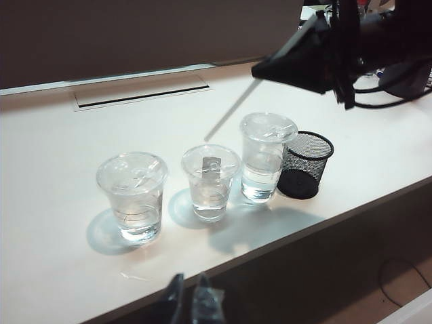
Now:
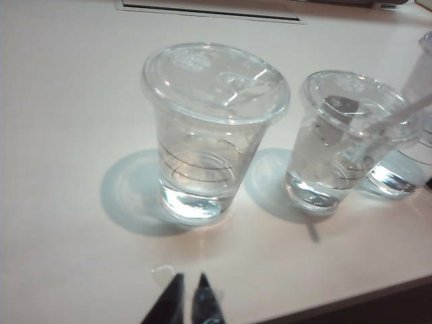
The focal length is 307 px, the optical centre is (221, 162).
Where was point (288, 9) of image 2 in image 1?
[201, 78]
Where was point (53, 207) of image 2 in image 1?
[62, 251]
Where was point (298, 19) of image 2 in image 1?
[208, 86]
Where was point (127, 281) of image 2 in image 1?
[109, 278]
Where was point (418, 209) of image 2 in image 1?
[272, 207]
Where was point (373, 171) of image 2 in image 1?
[244, 190]
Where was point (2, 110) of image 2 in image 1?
[18, 204]
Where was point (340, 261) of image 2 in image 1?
[222, 244]
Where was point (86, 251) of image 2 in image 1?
[85, 269]
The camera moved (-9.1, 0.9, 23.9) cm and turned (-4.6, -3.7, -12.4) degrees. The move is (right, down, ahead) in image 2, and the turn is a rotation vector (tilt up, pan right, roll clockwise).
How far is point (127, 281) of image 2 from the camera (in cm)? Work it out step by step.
Match in image 1: (109, 278)
Lens distortion: small
Corrected for the turn = (109, 278) rotated by (4.6, 3.7, 12.4) degrees = (115, 225)
Parallax in y = 225 − 281 = -56 px
Pixels from centre = 225 − 162 = 63 px
Depth = (focal length × move down − pixels from centre × move ahead) ÷ parallax = (307 × 0.9 − 63 × 23.9) ÷ (-56) = (276.3 − 1505.7) ÷ (-56) = -1229.4 ÷ (-56) = 22.0 cm
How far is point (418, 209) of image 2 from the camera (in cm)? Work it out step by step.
Match in image 1: (272, 207)
Lens distortion: small
Corrected for the turn = (272, 207) rotated by (4.6, 3.7, 12.4) degrees = (284, 195)
Parallax in x = 284 − 418 = -134 px
Pixels from centre = 284 − 221 = 63 px
Depth = (focal length × move right − pixels from centre × move ahead) ÷ parallax = (307 × (-9.1) − 63 × 23.9) ÷ (-134) = (-2793.7 − 1505.7) ÷ (-134) = -4299.4 ÷ (-134) = 32.1 cm
